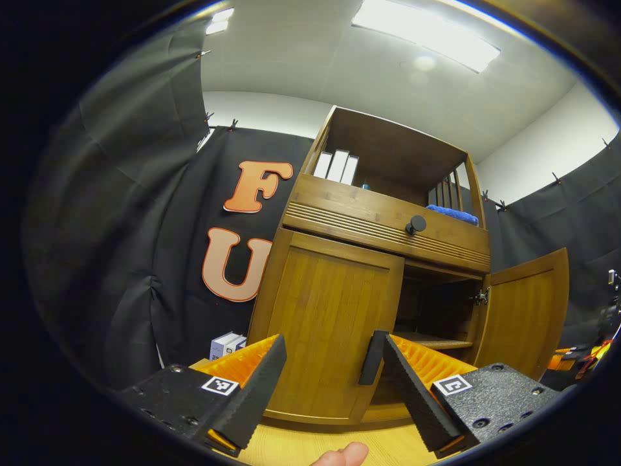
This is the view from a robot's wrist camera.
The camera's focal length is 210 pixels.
Looking at this photo, what's the depth of the spot at [320, 344] (inches)? Just the number.
13.6

How far does the cabinet at [371, 219] lie from the point of view of this shot (inches)? Just the number.
17.0

distance from the cabinet at [371, 219] to the spot at [246, 248] (inches)? Just the number.
21.9

What's the depth of the spot at [167, 263] in this frame (inches)? Just the number.
28.6

The spot at [354, 378] is it farther from camera than the spot at [279, 189]? Write 1 for yes and 0 for no.
0

